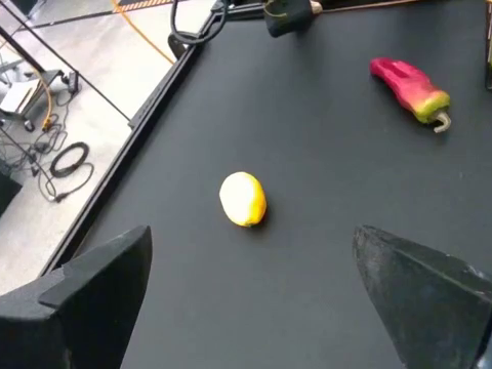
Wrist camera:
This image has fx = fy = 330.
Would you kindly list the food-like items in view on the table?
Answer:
Red chili pepper, yellow lemon-like item
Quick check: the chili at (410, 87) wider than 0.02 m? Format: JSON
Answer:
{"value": true}
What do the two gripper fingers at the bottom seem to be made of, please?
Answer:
Black rubber or plastic
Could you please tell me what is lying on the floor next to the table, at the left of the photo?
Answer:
Coiled and tangled cables
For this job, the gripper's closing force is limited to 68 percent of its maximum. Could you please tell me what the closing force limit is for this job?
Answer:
The closing force is limited to 68 percent of the maximum.
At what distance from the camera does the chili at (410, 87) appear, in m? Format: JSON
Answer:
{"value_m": 0.362}
